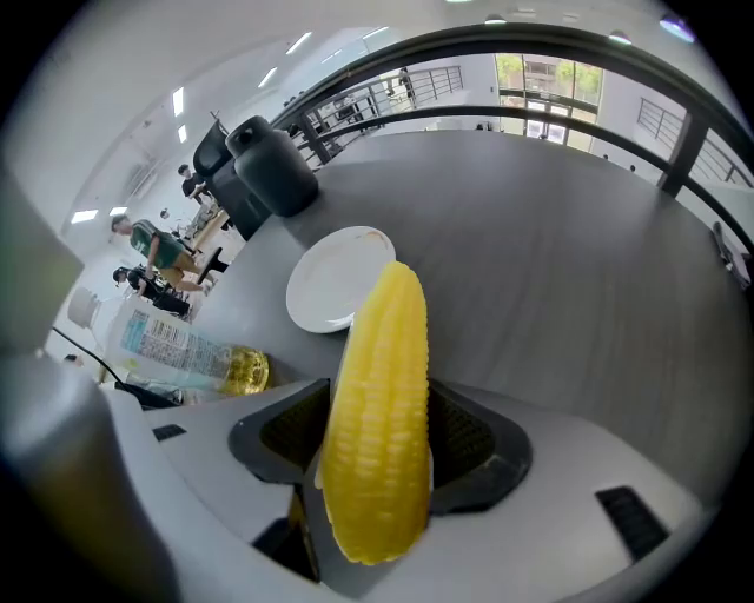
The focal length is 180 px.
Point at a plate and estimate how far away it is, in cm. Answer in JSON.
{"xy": [357, 264], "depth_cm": 21.0}
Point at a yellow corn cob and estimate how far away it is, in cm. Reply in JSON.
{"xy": [375, 451], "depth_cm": 5.6}
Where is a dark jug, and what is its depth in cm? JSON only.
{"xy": [271, 166], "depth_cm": 27.6}
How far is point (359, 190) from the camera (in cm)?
31.3
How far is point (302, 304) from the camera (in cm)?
21.1
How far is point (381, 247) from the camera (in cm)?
20.5
